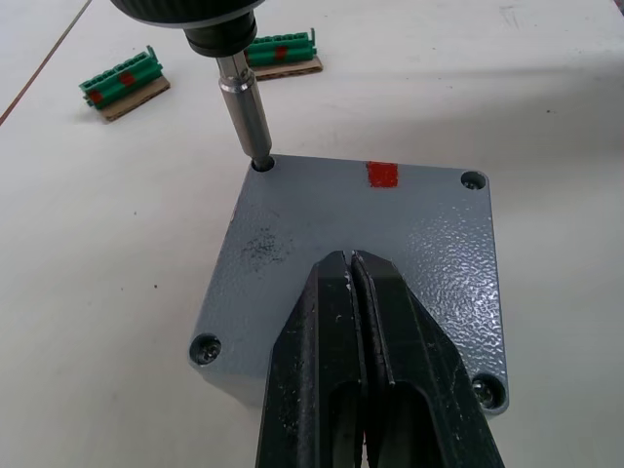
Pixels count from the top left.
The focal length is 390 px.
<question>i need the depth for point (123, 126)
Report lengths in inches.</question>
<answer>about 8.7 inches</answer>
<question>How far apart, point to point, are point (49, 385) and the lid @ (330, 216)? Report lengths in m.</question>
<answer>about 0.127 metres</answer>
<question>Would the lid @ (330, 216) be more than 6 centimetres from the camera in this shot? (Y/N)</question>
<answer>Y</answer>
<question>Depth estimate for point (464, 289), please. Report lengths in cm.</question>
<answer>about 9.7 centimetres</answer>
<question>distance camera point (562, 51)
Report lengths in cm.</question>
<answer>about 24.4 centimetres</answer>
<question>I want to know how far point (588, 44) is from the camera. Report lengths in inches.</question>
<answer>about 9.7 inches</answer>
